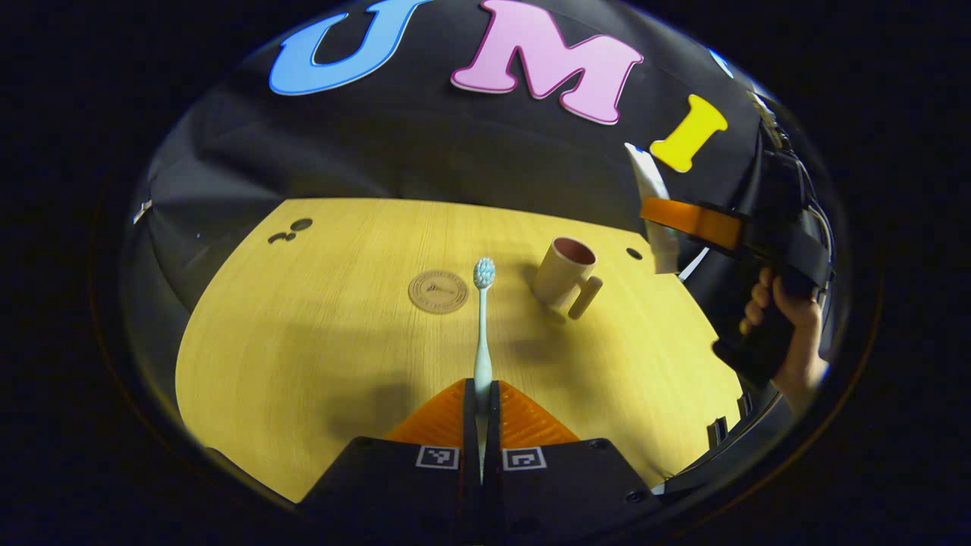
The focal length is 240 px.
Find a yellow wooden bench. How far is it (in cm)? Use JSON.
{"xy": [304, 340], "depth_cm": 23.2}
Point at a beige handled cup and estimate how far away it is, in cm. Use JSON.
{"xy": [564, 275], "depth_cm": 31.8}
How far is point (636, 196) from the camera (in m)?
0.53
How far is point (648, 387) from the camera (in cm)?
26.8
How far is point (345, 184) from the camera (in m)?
0.46
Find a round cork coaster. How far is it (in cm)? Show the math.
Position in the image: (438, 292)
Opposite edges: (407, 292), (469, 292)
Size in the image = 469 - 407 = 62 px
True size ≈ 8.9 cm
Distance from the camera = focal length · true size / size in the image = 240 · 8.9 / 62 = 34.5 cm
